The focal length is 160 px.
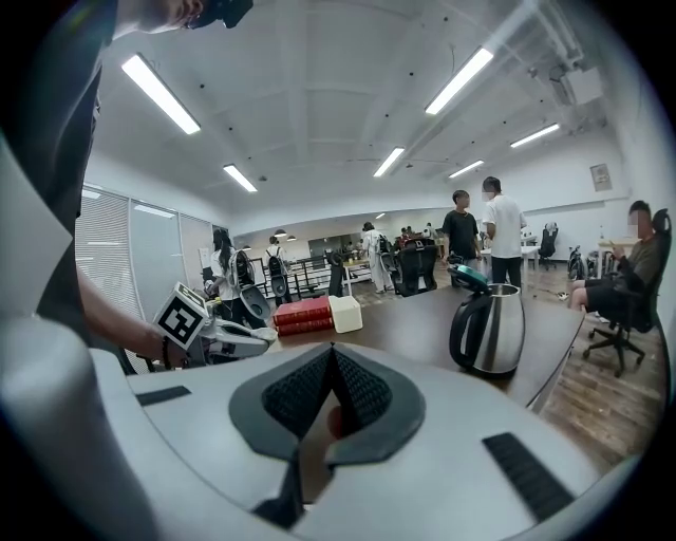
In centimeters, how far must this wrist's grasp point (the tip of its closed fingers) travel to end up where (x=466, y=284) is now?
31.2

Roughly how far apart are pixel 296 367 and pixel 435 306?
0.835 metres

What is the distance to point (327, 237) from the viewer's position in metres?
5.038

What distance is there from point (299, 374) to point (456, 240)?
8.154 ft

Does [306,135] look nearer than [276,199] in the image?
Yes

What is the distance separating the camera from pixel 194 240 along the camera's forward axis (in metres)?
2.683

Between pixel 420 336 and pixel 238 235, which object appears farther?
pixel 238 235

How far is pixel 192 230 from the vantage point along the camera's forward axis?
2631mm

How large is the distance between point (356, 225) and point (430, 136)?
324.3cm

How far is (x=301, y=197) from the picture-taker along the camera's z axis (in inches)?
168.03

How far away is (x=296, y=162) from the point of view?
3.710 meters

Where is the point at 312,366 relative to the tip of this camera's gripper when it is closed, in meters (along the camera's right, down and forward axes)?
(-0.006, 0.006, -0.023)

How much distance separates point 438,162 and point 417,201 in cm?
141.9

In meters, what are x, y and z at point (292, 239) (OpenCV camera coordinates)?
(-1.355, -0.831, 4.883)

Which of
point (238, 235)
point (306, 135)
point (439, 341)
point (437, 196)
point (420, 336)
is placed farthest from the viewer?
point (437, 196)

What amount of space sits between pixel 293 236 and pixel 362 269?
8.371ft

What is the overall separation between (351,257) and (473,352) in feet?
13.207

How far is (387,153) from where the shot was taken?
3.729 meters

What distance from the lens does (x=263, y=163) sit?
3.428m

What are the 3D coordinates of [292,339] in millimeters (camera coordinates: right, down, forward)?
(-190, 328, 654)

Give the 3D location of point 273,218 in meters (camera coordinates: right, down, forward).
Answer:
(-1.754, -1.344, 4.242)

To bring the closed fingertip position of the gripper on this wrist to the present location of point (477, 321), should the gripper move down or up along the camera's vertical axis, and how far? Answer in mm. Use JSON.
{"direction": "down", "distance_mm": 74}

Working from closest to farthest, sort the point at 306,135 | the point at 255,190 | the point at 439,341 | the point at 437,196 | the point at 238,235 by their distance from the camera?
the point at 439,341 < the point at 306,135 < the point at 255,190 < the point at 238,235 < the point at 437,196

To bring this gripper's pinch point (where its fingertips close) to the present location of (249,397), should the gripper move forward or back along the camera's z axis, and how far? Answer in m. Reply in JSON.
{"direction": "back", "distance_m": 0.063}

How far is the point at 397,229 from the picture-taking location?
5264 millimetres

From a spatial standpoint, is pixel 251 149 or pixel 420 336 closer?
pixel 420 336

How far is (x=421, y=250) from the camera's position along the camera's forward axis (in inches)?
69.37
